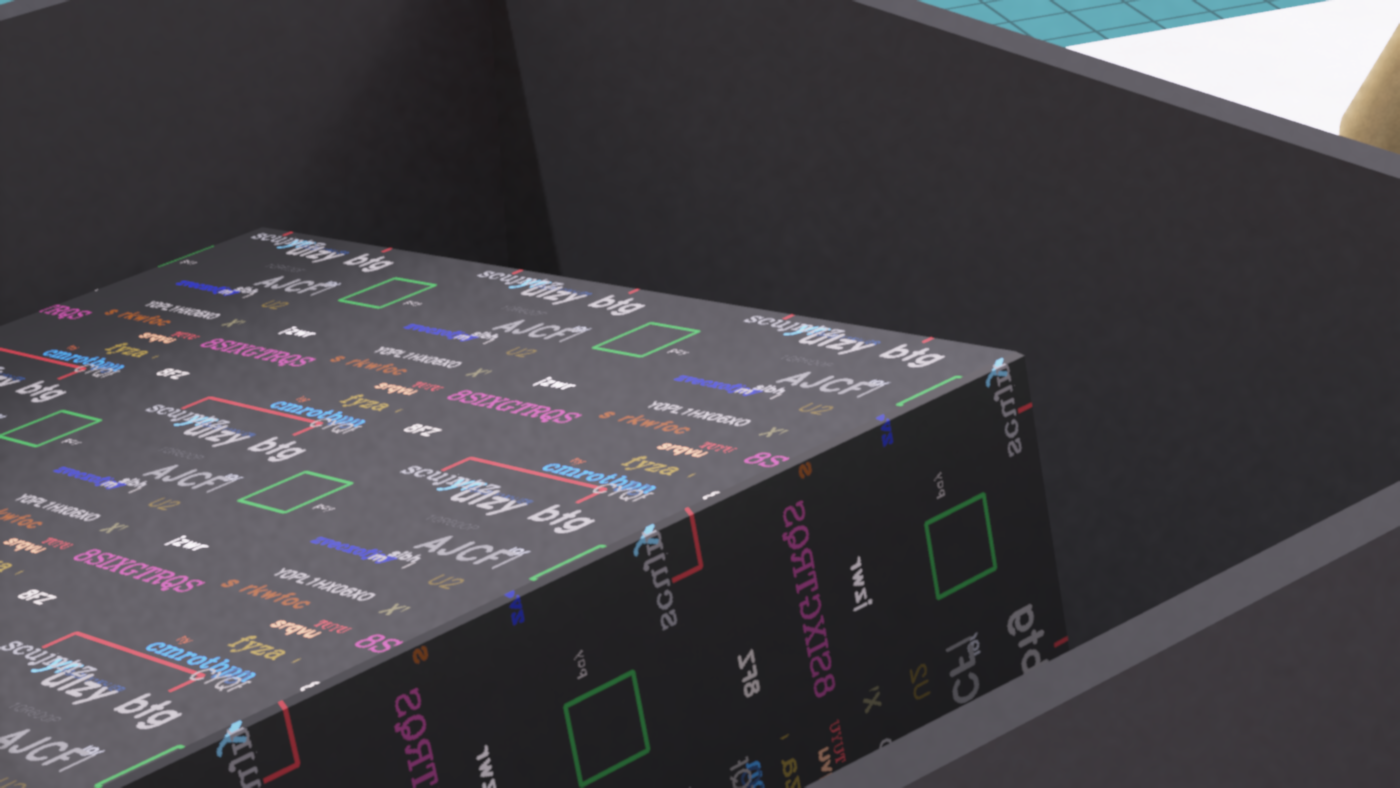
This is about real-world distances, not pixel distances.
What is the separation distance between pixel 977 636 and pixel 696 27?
18.4 cm

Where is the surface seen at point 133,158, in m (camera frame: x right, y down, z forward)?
(-0.104, -0.043, 0.658)

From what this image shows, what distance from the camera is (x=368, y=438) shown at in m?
0.520

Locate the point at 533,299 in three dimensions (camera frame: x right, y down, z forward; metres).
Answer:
(-0.026, -0.015, 0.573)

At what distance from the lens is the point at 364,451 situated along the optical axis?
51.5 centimetres

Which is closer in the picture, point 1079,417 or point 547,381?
point 547,381

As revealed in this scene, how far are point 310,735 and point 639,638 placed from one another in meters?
0.052

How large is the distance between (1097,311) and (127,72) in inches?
7.21

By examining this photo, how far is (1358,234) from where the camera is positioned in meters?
0.549

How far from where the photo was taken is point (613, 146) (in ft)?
2.255

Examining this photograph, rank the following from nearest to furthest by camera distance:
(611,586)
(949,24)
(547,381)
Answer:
(611,586) → (547,381) → (949,24)

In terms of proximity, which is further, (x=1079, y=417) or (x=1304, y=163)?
(x=1079, y=417)

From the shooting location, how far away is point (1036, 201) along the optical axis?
23.70 inches

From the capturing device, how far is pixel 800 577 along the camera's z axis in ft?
1.586

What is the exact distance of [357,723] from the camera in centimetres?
43.7

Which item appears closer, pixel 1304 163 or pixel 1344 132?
pixel 1304 163

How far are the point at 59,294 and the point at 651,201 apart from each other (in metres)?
0.113

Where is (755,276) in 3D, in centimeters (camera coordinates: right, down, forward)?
(1.0, -2.2, 66.7)

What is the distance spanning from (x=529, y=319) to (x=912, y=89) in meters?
0.093

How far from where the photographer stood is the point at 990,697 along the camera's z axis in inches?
16.03

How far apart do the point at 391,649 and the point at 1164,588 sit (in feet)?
0.670

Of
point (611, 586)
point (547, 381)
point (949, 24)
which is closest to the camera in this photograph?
point (611, 586)

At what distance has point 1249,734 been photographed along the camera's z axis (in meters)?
0.432
